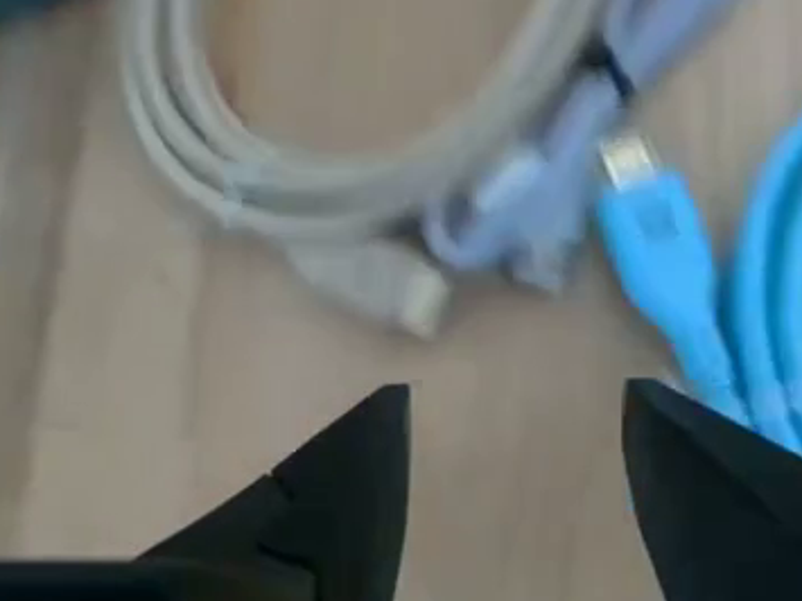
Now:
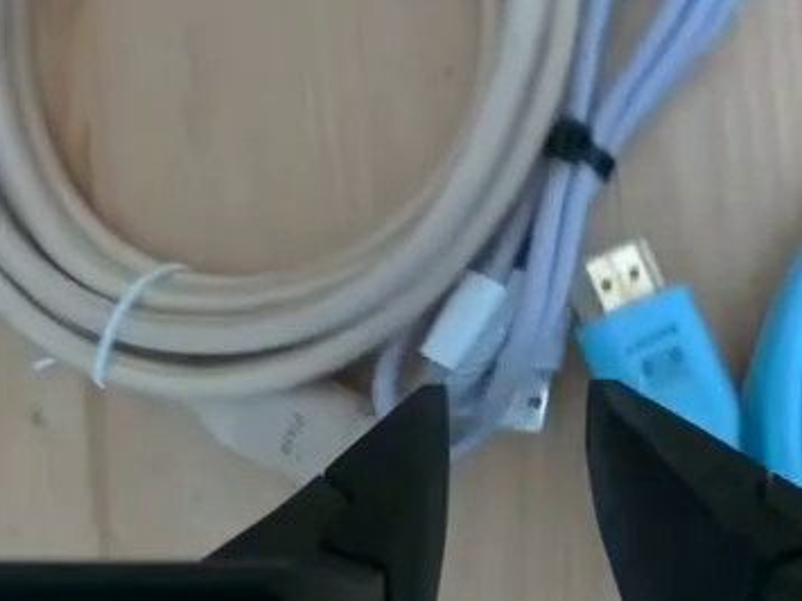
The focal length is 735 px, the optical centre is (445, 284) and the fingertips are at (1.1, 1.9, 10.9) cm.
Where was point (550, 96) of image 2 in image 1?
[584, 23]
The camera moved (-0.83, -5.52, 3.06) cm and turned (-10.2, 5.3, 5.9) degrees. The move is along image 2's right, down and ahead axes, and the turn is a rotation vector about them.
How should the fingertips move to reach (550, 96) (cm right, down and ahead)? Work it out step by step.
Match in image 1: (584, 23)
Lens distortion: small
Corrected for the turn = (584, 23) rotated by (10.2, -5.3, -5.9) degrees = (487, -142)
Disparity in y = -142 - 96 = -238 px
Pixels from centre = -142 - 284 = -426 px
Depth = (focal length * move down - pixels from centre * move ahead) / disparity = (735 * (-5.52) - (-426) * 3.06) / (-238) = (-4057.2 - (-1303.56)) / (-238) = -2753.64 / (-238) = 11.6 cm
Right of the camera = (x - centre x) * depth / focal length = (550 - 445) * 11.6 / 735 = 1.7 cm
Down from the camera = (y - centre y) * depth / focal length = (96 - 284) * 11.6 / 735 = -3.0 cm
From the fingertips = (right, down, depth) - fingertips = (1.7, -3.0, 11.6) - (1.1, 1.9, 10.9) = (0.6, -4.9, 0.7) cm
Would the fingertips close on that exact spot? no
